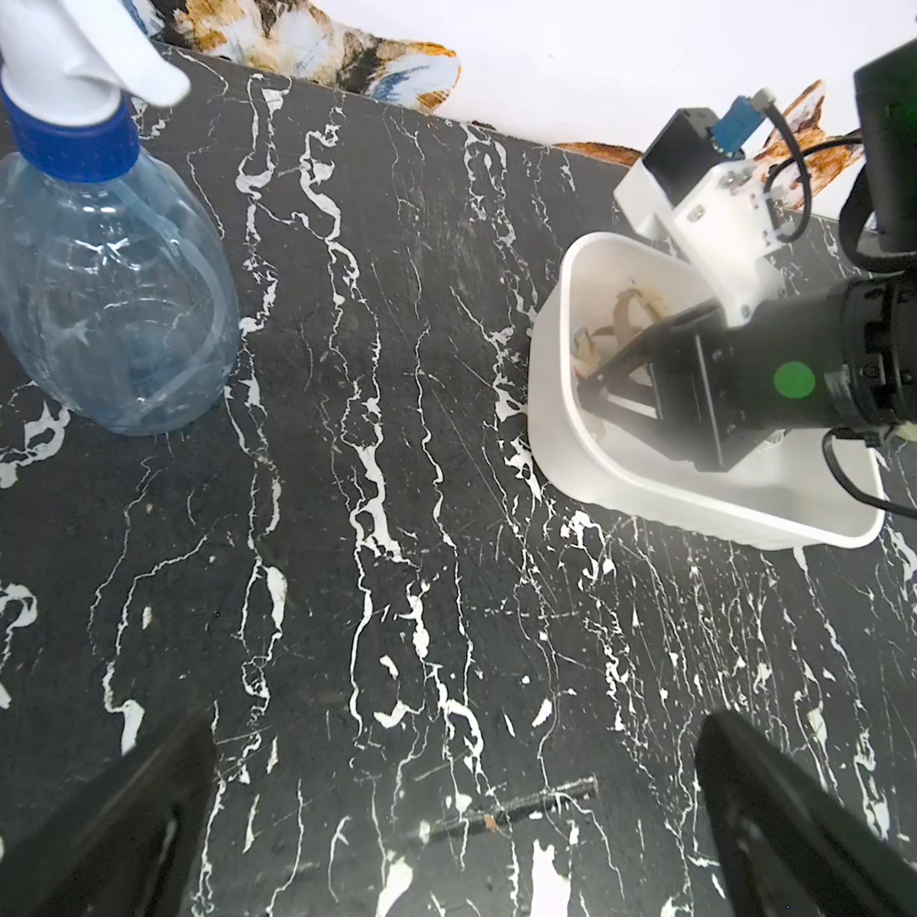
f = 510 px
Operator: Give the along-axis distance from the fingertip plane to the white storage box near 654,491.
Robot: 167 mm more.
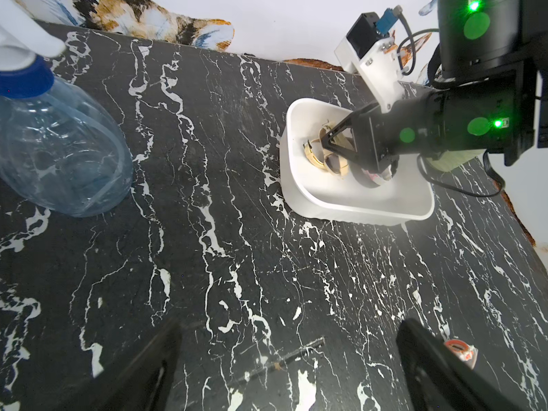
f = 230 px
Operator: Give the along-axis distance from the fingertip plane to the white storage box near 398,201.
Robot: 290 mm more.
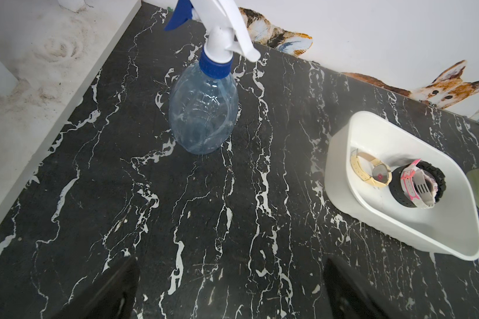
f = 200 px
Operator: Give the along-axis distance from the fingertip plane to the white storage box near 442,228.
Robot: 181 mm more.
